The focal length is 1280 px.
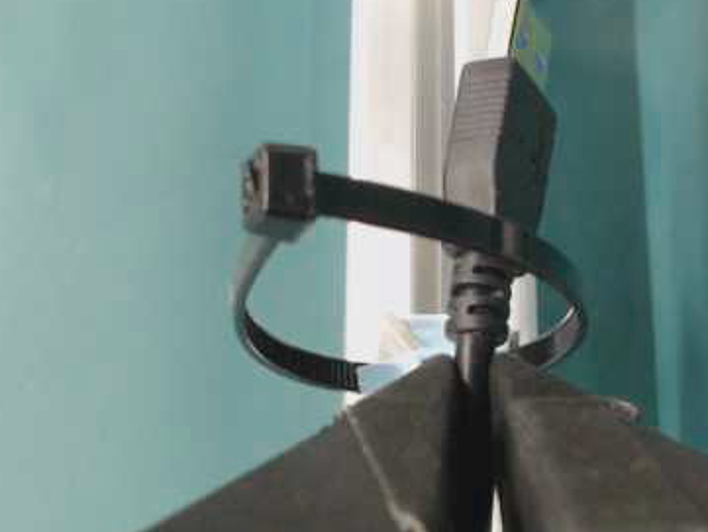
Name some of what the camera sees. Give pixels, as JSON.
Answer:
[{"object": "wire", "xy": [501, 136]}]

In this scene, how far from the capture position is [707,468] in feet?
0.318

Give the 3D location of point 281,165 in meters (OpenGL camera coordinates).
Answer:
(-0.007, 0.010, -0.124)

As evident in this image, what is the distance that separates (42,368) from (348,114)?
0.071 meters

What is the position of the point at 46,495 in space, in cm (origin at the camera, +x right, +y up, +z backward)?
(-5.2, -3.9, -21.6)

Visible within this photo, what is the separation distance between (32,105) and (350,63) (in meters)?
0.061

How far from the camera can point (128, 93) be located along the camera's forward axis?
24.7 cm

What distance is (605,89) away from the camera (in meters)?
0.236

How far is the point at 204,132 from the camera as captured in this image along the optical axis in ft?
0.791

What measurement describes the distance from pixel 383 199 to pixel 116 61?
136mm

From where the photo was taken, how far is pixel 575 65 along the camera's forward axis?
0.239 meters

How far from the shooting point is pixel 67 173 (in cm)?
24.1

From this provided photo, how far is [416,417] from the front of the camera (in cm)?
11.8

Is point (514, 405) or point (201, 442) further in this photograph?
point (201, 442)

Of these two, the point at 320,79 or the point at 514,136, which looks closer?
the point at 514,136

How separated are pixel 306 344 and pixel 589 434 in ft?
0.384

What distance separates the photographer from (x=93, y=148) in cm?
24.3

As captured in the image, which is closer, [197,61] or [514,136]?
[514,136]
